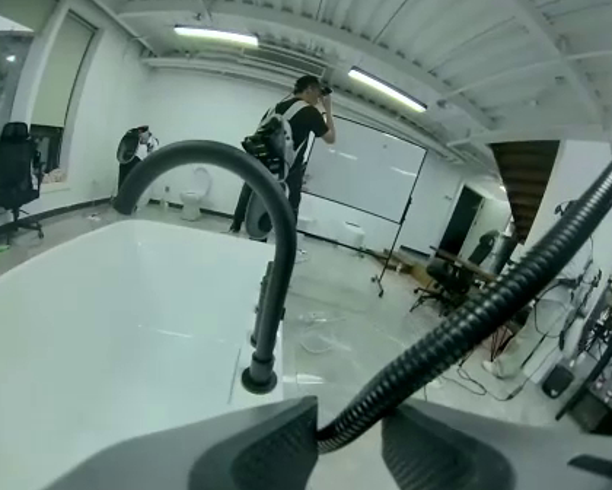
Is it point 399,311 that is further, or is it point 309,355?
point 399,311

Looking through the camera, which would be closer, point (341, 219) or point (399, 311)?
point (399, 311)

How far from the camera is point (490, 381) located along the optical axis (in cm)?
106.7

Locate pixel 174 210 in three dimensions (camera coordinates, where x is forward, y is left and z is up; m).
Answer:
(3.736, 2.275, 0.645)

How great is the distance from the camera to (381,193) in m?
2.269

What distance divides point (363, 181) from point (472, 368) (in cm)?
205.7

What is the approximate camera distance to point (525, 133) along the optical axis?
1903mm

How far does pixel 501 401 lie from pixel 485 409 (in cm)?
23.2

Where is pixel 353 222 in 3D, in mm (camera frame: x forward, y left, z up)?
(4124, -877, 442)

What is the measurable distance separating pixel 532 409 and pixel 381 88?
3830 millimetres

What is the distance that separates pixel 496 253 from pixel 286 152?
3.593 m

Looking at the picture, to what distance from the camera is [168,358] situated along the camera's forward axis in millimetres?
777

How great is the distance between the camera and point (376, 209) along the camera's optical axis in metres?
2.306

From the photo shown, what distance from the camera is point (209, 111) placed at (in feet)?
11.715

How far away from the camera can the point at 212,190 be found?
152.64 inches

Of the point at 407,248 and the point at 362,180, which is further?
the point at 407,248

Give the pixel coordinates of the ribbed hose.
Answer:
(503, 290)

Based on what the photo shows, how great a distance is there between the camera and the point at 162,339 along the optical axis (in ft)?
2.817
